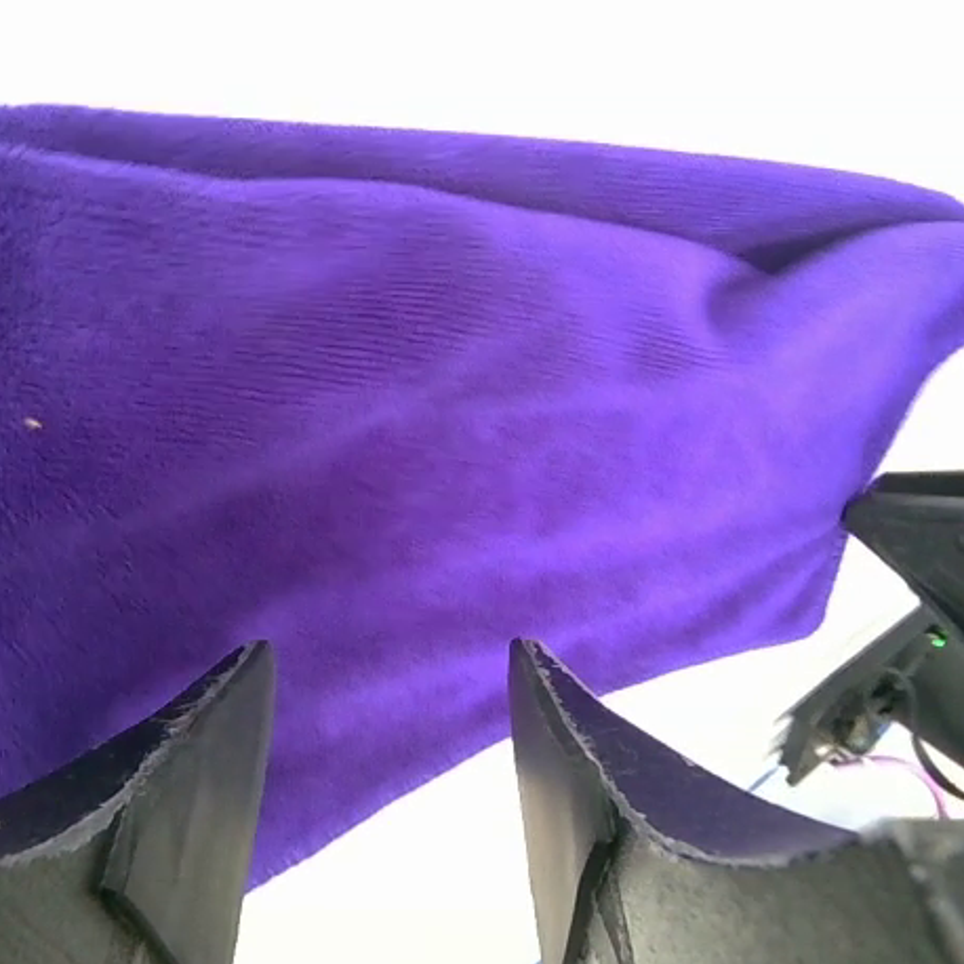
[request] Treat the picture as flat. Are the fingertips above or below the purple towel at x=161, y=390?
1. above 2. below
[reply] 2
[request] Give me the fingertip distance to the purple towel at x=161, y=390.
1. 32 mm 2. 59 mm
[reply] 2
